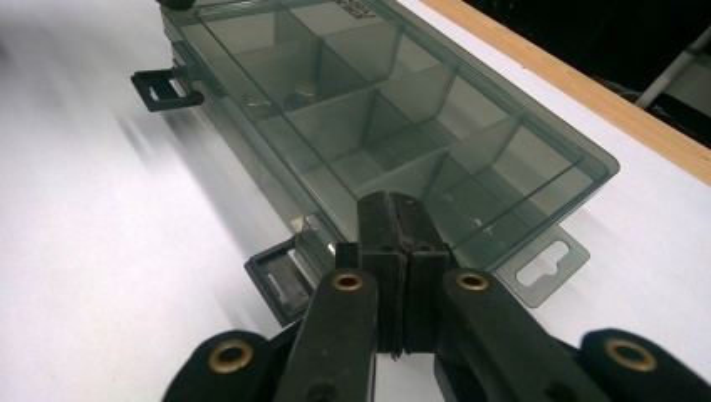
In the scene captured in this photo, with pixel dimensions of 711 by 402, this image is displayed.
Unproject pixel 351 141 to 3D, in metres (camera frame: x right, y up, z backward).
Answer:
(-0.002, 0.031, -0.192)

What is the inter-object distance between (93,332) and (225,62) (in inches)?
4.95

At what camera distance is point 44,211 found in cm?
15.2

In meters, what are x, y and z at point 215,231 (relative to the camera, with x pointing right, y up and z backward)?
(-0.061, -0.014, -0.161)

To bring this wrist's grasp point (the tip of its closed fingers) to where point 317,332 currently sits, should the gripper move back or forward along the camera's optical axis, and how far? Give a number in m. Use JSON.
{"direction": "back", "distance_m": 0.055}

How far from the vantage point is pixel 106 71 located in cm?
21.3

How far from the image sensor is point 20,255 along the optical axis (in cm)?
13.9

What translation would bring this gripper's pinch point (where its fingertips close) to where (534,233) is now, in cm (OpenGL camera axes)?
(6.0, -0.6, -2.7)

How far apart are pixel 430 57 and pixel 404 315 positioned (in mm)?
184

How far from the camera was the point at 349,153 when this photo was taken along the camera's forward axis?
19.6cm

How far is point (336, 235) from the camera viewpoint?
104 mm

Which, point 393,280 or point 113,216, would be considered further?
point 113,216

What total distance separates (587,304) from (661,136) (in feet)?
0.761

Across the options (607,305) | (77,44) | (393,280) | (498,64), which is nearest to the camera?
(393,280)

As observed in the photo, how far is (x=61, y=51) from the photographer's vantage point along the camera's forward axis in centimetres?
21.7

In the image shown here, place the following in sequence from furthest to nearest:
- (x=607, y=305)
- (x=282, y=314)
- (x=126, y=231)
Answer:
(x=607, y=305) > (x=126, y=231) > (x=282, y=314)

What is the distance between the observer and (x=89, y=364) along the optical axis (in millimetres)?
122

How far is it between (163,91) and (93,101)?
2.17 inches

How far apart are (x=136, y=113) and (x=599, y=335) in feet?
0.727

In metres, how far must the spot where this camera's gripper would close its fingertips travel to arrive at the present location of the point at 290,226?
0.060

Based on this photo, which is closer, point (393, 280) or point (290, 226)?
point (393, 280)

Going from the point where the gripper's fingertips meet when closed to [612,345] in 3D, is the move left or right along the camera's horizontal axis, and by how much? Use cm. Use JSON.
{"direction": "right", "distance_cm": 3.0}

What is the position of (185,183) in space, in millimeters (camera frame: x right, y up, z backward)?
(-81, 8, -174)

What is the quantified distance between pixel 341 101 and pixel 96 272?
0.404 ft

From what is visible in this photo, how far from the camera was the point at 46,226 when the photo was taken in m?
0.148

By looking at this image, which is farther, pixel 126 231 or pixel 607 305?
pixel 607 305

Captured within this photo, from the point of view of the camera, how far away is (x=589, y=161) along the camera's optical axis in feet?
0.558
